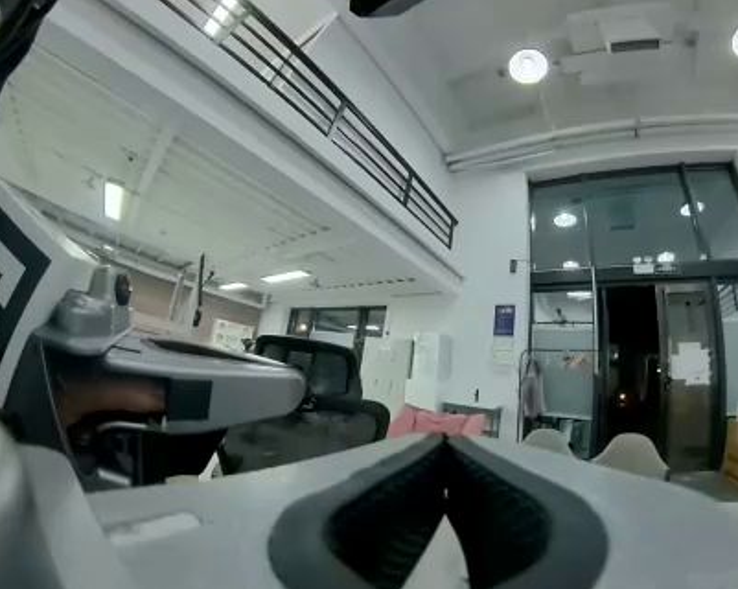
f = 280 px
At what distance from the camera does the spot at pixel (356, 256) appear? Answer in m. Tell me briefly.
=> Roughly 4.08 m.
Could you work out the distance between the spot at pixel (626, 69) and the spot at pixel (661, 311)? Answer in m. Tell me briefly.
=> Close to 3.46 m.
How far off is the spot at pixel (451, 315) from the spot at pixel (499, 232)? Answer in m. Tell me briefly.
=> I get 1.54 m.
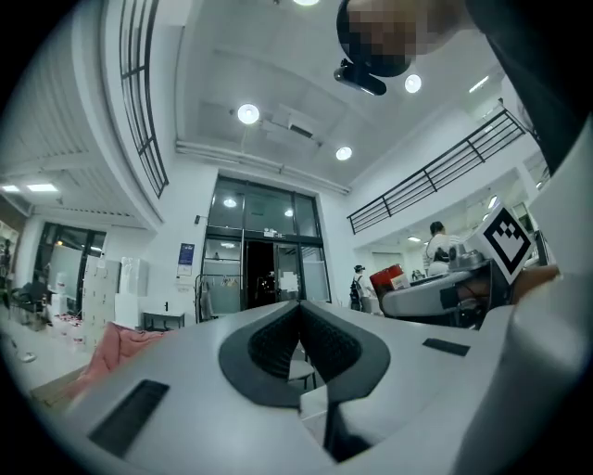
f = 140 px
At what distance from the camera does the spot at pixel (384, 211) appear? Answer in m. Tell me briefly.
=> Roughly 4.17 m.
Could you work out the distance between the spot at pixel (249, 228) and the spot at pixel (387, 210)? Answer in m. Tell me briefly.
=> Close to 4.33 m.
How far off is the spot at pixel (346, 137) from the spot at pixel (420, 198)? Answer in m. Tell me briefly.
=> I get 3.23 m.
